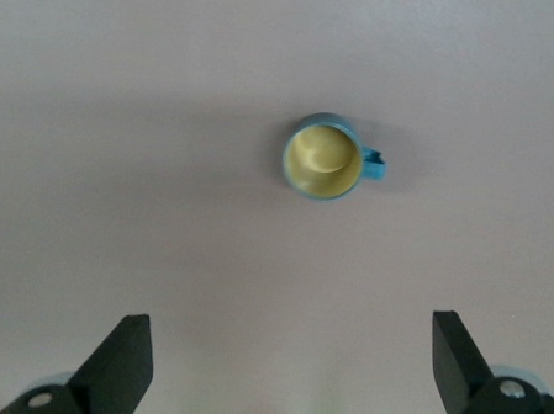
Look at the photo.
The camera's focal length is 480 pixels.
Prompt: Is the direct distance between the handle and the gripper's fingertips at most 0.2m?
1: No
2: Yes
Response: 1: No

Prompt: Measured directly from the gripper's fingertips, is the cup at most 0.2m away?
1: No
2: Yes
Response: 1: No

